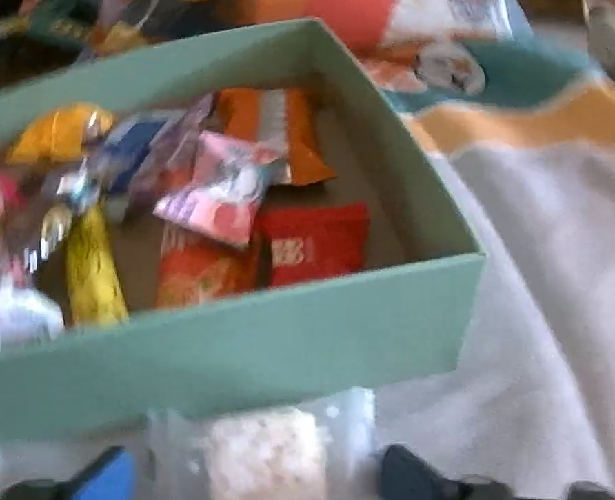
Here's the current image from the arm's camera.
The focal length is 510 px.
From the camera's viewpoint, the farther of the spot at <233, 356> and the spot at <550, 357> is the spot at <550, 357>.
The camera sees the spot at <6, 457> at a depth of 17.1 cm.
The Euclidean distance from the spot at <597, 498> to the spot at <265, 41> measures 31.8 cm.
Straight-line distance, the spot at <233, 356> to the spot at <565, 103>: 29.2 cm.
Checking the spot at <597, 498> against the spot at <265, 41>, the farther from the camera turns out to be the spot at <265, 41>.
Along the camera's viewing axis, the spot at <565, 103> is 31.6 cm out.
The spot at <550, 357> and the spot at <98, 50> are 40.1 cm apart.
